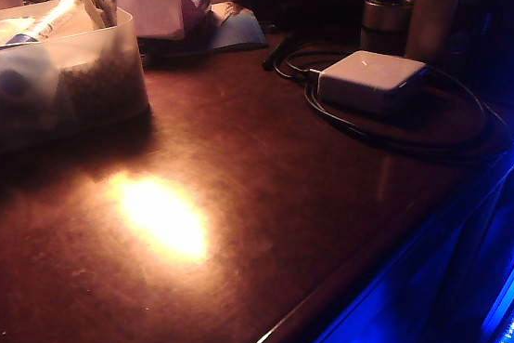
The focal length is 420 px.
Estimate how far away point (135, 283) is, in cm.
24.8
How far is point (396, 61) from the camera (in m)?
0.42
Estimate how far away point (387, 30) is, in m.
0.48
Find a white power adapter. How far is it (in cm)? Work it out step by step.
Pixel: (373, 83)
Opposite edges: (323, 70), (414, 91)
Apparent size = sqrt((414 - 323)**2 + (91 - 70)**2) = 93 px
Actual size ~ 8.7 cm
Depth = focal length * actual size / apparent size = 420 * 8.7 / 93 = 39.3 cm
